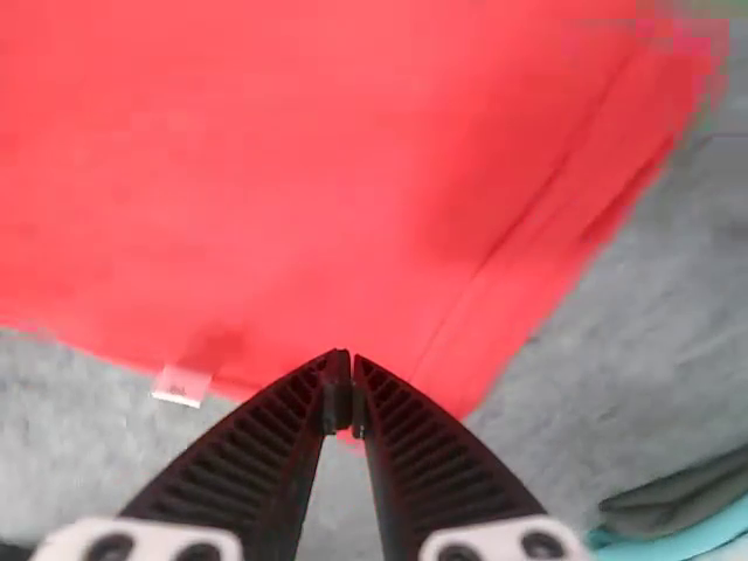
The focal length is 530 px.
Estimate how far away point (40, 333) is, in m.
0.186
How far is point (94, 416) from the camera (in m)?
0.208
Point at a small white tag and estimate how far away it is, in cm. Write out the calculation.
Position in the image: (179, 386)
Edges: (156, 380), (206, 392)
Apparent size = √((206 - 156)² + (392 - 380)²) = 51 px
Real size ≈ 1.8 cm
Depth = focal length × real size / apparent size = 530 × 1.8 / 51 = 18.7 cm
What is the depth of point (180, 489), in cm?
8.3
